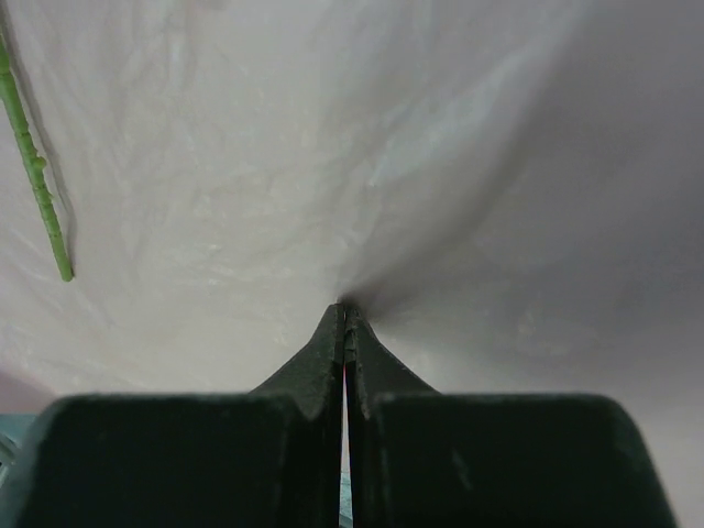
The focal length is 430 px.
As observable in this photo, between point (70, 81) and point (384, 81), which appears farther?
point (70, 81)

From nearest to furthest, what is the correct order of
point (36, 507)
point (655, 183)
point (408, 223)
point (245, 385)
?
point (36, 507) → point (655, 183) → point (408, 223) → point (245, 385)

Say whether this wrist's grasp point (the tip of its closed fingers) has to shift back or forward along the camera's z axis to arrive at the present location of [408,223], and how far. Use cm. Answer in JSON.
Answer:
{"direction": "back", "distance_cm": 3.3}

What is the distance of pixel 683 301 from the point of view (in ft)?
0.327

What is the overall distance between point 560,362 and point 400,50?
0.323ft

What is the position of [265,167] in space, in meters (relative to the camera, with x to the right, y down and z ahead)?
(-0.024, -0.028, 0.123)

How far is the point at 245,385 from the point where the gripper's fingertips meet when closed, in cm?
10.4

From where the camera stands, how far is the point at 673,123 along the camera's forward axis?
7.8 centimetres

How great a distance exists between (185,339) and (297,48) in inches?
6.52

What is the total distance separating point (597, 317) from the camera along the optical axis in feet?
0.367

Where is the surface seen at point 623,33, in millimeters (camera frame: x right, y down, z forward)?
(46, -39, 73)

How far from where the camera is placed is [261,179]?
0.414ft

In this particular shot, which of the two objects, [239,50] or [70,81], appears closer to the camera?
[239,50]

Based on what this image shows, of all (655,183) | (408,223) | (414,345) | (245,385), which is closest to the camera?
(655,183)

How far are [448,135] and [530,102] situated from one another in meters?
0.018

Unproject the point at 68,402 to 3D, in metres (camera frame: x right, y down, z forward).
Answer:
(-0.022, 0.011, 0.034)

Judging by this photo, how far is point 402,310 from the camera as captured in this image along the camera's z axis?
0.140m

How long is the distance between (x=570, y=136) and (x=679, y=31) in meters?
0.023

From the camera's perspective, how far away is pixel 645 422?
131 millimetres

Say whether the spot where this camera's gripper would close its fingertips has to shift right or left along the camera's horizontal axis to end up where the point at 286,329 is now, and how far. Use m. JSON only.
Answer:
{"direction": "left", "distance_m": 0.024}

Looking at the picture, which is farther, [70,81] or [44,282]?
[44,282]

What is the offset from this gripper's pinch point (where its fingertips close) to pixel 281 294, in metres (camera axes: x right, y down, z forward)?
(-0.024, -0.007, 0.011)

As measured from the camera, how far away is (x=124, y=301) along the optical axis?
21.7 cm

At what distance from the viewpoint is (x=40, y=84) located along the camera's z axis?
0.445ft

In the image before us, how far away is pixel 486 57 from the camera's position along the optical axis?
0.272ft

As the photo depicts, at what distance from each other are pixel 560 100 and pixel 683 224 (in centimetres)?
3.8

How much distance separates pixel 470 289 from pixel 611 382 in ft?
0.165
